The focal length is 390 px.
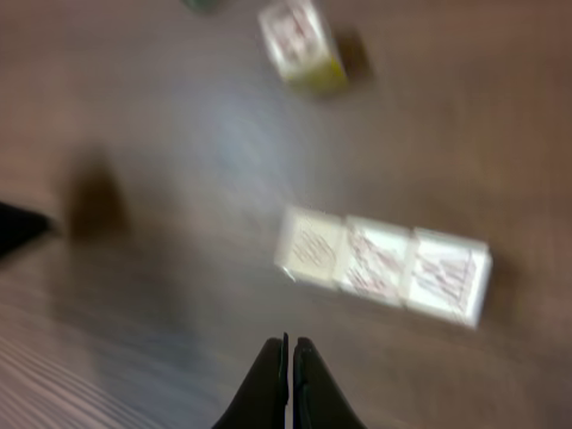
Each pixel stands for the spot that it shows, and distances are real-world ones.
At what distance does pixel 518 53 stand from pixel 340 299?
15.1cm

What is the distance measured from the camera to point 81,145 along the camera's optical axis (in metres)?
0.319

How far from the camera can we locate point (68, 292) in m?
0.308

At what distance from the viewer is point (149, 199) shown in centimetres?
27.9

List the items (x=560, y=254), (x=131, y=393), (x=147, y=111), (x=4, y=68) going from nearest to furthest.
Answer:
(x=560, y=254) → (x=131, y=393) → (x=147, y=111) → (x=4, y=68)

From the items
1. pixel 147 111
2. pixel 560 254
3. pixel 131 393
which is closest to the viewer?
pixel 560 254

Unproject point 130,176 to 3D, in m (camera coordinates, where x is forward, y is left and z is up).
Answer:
(0.290, 0.116, 0.028)

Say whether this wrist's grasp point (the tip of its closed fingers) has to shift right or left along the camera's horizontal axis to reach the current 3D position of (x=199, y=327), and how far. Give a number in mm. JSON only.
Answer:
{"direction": "left", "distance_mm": 56}

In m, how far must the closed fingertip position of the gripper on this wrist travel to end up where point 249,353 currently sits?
0.146

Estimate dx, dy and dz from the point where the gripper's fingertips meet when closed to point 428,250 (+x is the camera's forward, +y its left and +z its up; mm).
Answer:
(69, -60, 19)

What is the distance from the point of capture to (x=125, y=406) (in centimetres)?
27.0

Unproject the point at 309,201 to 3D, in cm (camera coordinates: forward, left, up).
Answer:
(22.3, -1.3, 0.7)

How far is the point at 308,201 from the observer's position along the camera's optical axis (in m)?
0.223

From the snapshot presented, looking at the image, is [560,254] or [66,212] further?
[66,212]

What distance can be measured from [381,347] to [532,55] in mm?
159

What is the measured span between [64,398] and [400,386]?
0.259 metres

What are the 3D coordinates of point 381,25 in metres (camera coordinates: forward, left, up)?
(0.214, -0.054, 0.106)

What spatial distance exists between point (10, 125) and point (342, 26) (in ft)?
1.093

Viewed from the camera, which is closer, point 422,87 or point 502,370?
point 502,370

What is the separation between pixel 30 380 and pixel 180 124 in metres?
0.248

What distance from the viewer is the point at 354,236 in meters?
0.179

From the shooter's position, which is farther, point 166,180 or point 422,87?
point 166,180

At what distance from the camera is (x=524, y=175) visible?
0.176 metres

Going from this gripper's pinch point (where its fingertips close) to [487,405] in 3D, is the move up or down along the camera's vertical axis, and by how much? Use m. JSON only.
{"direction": "down", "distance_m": 0.053}

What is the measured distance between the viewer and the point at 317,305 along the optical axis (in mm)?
215

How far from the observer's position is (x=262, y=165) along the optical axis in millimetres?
240

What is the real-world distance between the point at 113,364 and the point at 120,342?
17 millimetres
